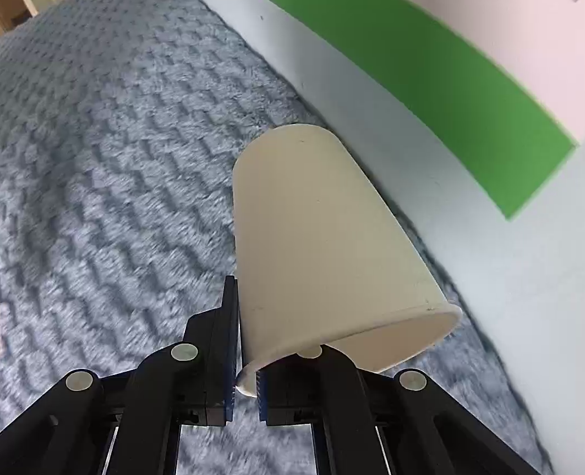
the paper cup at x=324, y=251 to the spot at x=492, y=401 dist: 6 inches
viewer distance to the paper cup at x=324, y=251: 4 inches
Euclidean distance the spot at x=183, y=111 to the spot at x=177, y=471: 9 inches
farther from lens, the spot at x=142, y=92 or the spot at x=177, y=471: the spot at x=142, y=92
distance from the spot at x=142, y=92 to the spot at x=239, y=464: 11 inches
greater camera distance (the spot at x=110, y=332, the spot at x=183, y=111): the spot at x=183, y=111
the spot at x=492, y=401 camera distance: 6 inches
